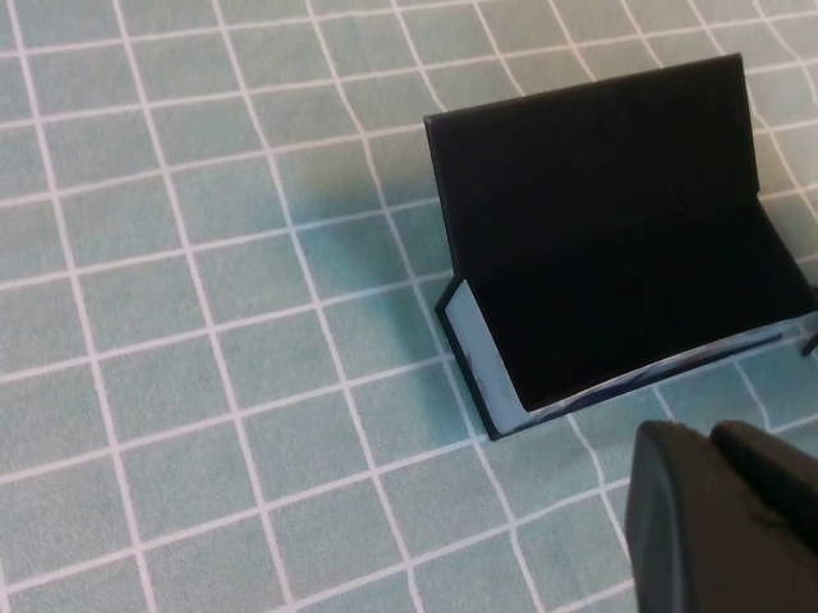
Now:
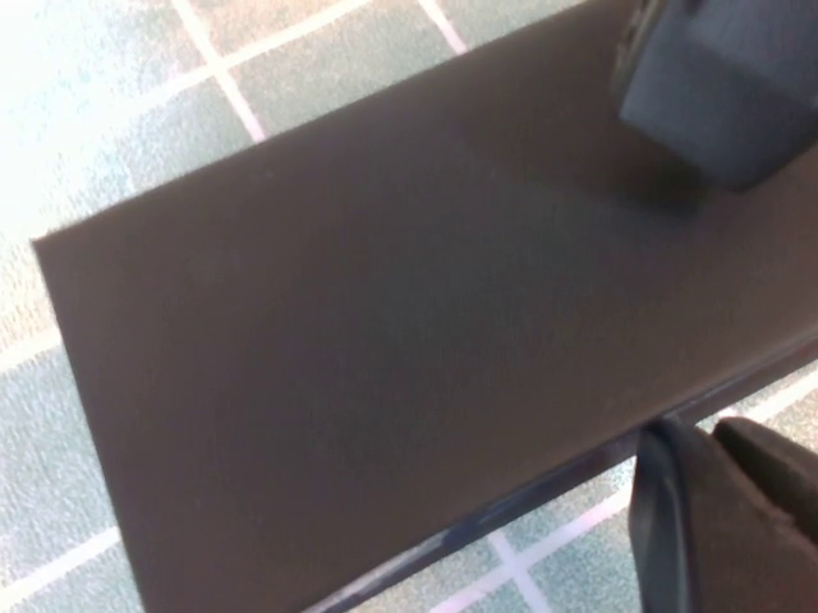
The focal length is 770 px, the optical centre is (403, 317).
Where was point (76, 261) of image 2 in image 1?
[471, 238]
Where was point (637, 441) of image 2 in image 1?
on the gripper
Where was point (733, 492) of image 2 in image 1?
on the gripper
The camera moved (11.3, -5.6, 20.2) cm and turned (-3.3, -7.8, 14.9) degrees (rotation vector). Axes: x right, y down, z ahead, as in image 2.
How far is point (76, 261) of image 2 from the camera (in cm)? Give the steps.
Same point in image 1: (471, 238)
Lens distortion: small
With the camera's turn undone = (471, 238) rotated by (3.3, 7.8, -14.9) degrees = (549, 162)
Parallax in x = 549 - 76 = 473 px
Pixels from centre = 549 - 403 = 146 px
Depth = (focal length * move right - pixels from centre * move ahead) / parallax = (770 * 11.3 - 146 * 20.2) / 473 = (8701 - 2949.2) / 473 = 5751.8 / 473 = 12.2 cm
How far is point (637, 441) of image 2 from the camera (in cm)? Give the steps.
Same point in image 1: it moves with the camera, so can't triangulate
Depth: about 11.7 cm
